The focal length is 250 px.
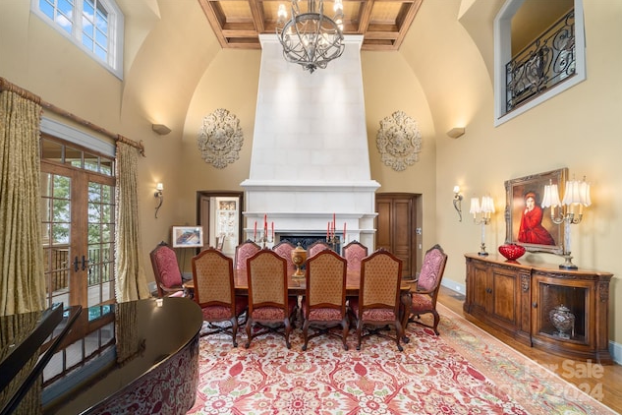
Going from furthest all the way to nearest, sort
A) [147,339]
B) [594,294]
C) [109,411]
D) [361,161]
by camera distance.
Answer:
[361,161] → [594,294] → [147,339] → [109,411]

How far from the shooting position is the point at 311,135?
5.39 m

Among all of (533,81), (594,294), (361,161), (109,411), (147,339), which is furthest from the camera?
(361,161)

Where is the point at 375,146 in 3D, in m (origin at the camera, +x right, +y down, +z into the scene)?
(1.59, -1.51, 6.18)

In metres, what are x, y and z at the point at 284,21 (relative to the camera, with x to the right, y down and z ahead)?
(-0.33, -2.28, 3.09)

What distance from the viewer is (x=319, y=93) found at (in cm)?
548

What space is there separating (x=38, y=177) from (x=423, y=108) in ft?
22.9

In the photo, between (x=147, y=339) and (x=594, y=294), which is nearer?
(x=147, y=339)

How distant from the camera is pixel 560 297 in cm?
273

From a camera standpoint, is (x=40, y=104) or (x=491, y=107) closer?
(x=40, y=104)

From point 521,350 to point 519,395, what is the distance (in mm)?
888

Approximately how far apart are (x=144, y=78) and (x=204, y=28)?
5.69ft

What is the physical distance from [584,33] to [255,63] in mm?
5652

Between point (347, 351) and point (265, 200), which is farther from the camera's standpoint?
point (265, 200)

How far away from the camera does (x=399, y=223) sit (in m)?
6.35

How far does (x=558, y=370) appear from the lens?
229 cm

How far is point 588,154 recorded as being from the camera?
2.69m

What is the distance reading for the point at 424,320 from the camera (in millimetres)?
3479

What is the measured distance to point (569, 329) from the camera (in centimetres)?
259

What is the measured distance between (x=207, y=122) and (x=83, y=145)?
3006 mm

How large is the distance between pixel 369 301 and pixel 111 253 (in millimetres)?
4060

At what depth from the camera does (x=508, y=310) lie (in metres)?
2.96

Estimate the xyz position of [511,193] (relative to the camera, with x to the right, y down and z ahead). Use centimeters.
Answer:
(297, -21, 373)
